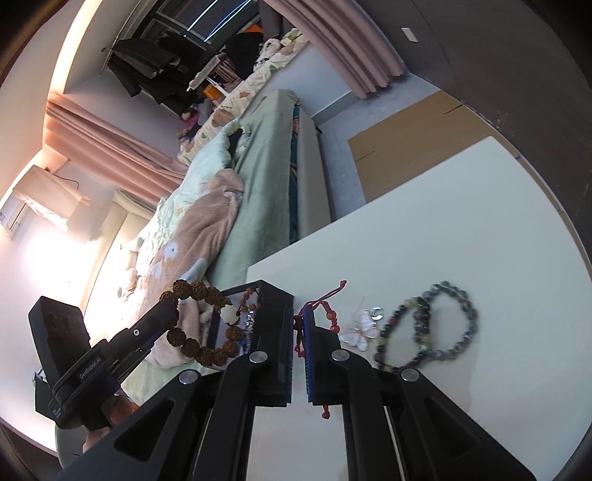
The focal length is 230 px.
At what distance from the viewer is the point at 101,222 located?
1.741 meters

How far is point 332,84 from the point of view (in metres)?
1.280

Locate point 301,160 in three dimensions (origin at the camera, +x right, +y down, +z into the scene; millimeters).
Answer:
(25, -391, 901)

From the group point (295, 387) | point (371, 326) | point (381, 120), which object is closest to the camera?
point (371, 326)

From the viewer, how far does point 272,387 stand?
2.78 inches

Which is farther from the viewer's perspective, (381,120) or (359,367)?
(381,120)

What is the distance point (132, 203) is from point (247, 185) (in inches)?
85.40

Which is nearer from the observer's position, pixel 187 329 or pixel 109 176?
pixel 187 329

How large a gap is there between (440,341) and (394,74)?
65.35 inches

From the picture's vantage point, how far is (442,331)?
156 millimetres

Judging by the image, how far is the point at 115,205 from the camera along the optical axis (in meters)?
1.910

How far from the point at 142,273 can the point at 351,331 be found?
4.720 ft

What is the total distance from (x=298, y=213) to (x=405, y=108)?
3.120ft

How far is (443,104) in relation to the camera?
0.787 meters

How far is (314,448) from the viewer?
17.3 cm

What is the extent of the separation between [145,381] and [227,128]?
1102 mm

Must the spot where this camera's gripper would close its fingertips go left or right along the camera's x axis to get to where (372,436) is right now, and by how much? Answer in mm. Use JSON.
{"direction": "right", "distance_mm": 19}

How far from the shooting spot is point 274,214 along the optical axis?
22.42 inches

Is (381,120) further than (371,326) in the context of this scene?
Yes

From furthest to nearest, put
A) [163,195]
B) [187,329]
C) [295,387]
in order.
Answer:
[163,195], [187,329], [295,387]

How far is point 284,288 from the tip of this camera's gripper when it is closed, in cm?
19.5

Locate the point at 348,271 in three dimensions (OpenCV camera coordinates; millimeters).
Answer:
(62, 21, 260)

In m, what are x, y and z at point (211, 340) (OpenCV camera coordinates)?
(-0.121, 0.125, 0.293)

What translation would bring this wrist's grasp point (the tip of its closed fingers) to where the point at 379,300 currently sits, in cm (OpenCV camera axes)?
(8.3, 1.2, 8.6)

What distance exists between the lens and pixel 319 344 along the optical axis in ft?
0.298

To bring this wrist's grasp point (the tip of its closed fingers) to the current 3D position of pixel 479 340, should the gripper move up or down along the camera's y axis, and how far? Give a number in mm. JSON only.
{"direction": "down", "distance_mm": 34}

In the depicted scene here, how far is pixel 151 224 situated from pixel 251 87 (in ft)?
4.189
